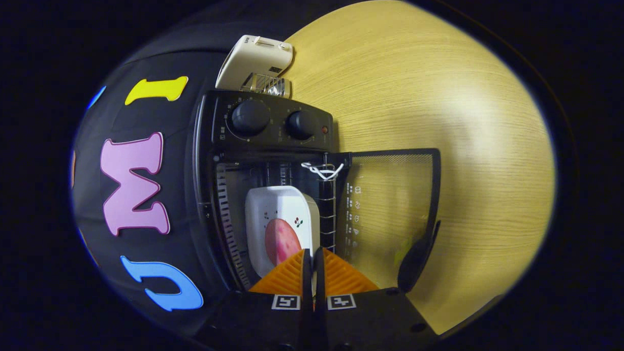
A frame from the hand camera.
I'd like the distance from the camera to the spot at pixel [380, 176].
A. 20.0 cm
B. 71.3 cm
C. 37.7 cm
A
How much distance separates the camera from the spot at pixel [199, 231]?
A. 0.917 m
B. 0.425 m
B
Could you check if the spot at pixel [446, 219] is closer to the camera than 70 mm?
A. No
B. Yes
A
